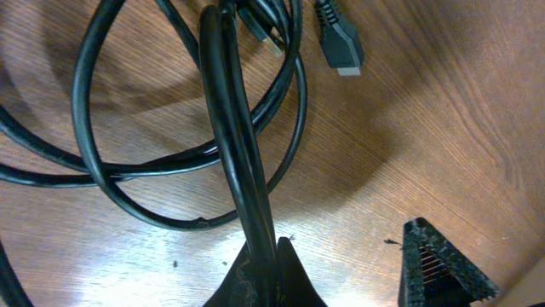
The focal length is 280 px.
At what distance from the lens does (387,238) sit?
0.298m

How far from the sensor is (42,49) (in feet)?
0.391

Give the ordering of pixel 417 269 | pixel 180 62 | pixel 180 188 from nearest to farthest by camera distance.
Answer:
pixel 180 62 < pixel 180 188 < pixel 417 269

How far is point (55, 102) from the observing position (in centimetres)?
12.9

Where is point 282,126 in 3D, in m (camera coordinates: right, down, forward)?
(0.006, -0.018, 0.185)

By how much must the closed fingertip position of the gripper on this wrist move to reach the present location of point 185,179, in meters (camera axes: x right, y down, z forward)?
(-0.054, -0.018, 0.078)

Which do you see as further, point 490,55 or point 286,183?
point 490,55

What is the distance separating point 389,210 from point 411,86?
0.125 meters

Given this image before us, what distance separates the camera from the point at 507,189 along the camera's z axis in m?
0.371

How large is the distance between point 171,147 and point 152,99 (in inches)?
1.18

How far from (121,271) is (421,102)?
25.9cm

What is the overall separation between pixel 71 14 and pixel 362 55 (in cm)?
15.1

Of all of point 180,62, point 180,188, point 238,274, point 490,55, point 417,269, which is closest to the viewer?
point 238,274

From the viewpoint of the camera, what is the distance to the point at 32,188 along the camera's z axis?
0.141 metres

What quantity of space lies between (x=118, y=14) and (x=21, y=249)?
13.9cm

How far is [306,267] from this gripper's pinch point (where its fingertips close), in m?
0.187

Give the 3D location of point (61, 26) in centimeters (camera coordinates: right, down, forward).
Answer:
(-9.2, -5.5, 11.8)

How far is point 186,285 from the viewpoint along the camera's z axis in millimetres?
212

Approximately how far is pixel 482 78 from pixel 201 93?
0.249 m

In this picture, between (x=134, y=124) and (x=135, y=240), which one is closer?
(x=134, y=124)

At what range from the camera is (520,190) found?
0.390m

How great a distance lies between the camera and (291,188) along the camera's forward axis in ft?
0.695

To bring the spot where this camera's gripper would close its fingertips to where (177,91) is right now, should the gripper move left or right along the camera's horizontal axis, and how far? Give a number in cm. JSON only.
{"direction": "left", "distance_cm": 5.1}

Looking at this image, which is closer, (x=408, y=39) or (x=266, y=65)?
(x=266, y=65)

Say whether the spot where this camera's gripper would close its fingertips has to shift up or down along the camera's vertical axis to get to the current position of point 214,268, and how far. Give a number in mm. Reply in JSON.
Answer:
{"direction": "down", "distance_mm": 56}

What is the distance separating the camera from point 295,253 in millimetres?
80

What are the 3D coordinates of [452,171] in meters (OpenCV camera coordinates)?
(0.191, 0.019, 0.293)
